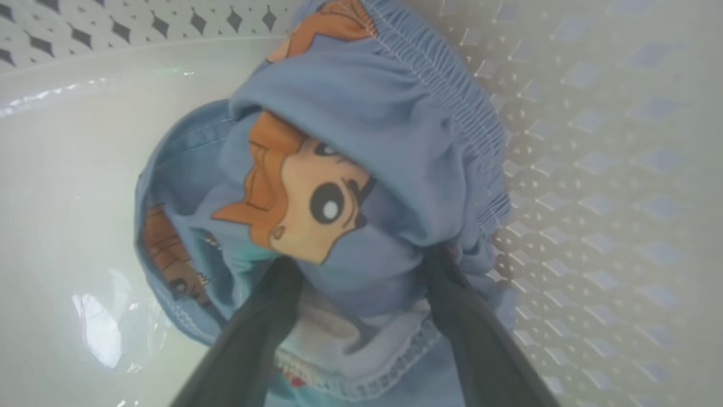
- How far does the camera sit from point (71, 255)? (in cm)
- about 12.2cm
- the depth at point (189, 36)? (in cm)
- about 11.1cm
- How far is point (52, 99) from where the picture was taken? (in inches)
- about 4.3in
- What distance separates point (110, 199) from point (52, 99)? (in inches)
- about 1.6in
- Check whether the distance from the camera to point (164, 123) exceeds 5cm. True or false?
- true
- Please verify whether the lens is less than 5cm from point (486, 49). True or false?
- false
